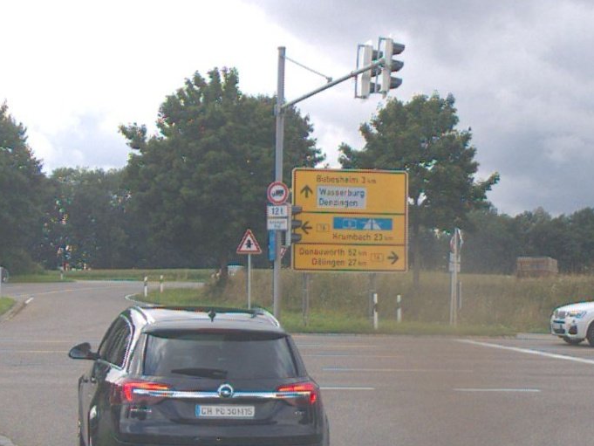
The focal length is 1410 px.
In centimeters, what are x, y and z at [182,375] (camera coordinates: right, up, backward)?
(-80, -102, -984)

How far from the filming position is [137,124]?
71.9 meters

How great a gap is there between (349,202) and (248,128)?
1227 inches

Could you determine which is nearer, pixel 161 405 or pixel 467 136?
pixel 161 405

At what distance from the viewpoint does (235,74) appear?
7156 centimetres

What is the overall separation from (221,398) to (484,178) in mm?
50380

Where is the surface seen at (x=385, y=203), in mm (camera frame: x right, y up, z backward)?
(2555, 526, -40803)

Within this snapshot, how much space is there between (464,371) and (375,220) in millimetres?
14479

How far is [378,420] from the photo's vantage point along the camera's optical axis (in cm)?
1817

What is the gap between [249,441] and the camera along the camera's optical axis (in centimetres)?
975

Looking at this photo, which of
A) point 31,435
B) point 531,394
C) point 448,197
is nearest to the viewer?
point 31,435

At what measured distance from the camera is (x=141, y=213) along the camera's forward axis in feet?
237

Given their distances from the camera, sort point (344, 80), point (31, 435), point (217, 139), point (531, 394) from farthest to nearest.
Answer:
point (217, 139), point (344, 80), point (531, 394), point (31, 435)

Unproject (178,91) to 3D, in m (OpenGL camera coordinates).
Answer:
(-6.00, 6.35, -71.69)

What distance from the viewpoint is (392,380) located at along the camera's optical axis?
24.2 meters

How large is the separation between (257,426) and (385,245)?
31.2 metres

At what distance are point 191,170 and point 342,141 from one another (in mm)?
13413

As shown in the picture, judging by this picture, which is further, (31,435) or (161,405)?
(31,435)

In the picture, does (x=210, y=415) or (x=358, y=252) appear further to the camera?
(x=358, y=252)

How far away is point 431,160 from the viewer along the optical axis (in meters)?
56.6

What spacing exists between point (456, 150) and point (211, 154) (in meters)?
15.1

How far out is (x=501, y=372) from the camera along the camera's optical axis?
2685 cm

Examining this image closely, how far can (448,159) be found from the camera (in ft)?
187
